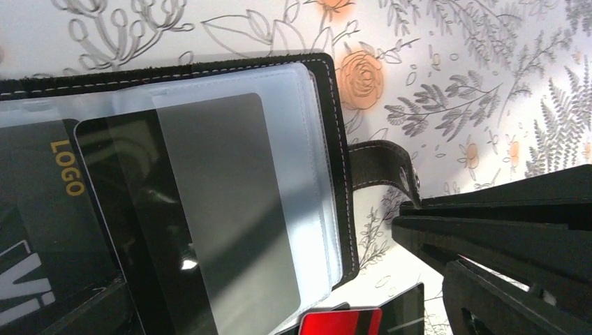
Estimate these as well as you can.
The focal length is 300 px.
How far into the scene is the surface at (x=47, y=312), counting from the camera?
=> 6.1 centimeters.
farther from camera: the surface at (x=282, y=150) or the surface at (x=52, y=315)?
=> The surface at (x=282, y=150).
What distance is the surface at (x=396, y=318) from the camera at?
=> 17.3 centimeters.
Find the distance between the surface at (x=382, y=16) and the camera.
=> 14.0 centimeters.
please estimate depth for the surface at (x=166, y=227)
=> 8.7 centimeters.
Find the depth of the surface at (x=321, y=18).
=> 12.3 centimeters.
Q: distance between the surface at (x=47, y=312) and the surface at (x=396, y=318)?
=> 16.6 centimeters.
